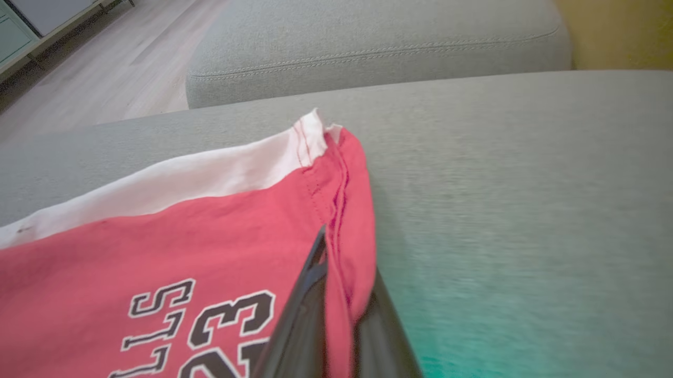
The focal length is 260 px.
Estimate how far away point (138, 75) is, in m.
1.25
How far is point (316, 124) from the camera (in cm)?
13.4
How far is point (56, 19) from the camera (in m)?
1.54
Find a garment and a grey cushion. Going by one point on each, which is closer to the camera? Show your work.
Garment: at (145, 292), depth: about 10.6 cm
Grey cushion: at (284, 48), depth: about 34.1 cm
Depths: 10.6 < 34.1
Closer: garment
